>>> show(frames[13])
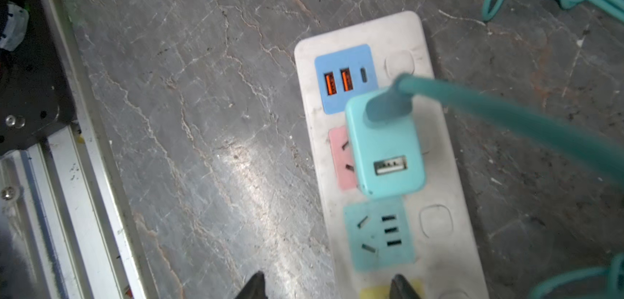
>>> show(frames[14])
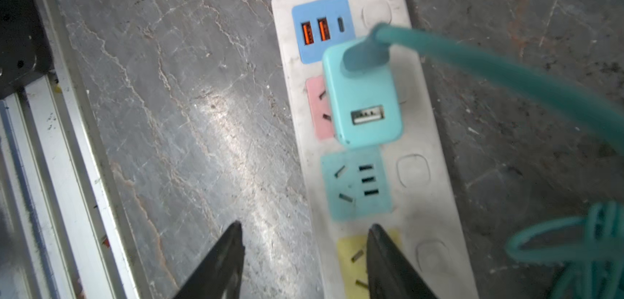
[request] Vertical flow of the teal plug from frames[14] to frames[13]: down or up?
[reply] Down
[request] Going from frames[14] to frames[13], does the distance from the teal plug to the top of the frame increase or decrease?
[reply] Increase
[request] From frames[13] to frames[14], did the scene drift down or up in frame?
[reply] Up
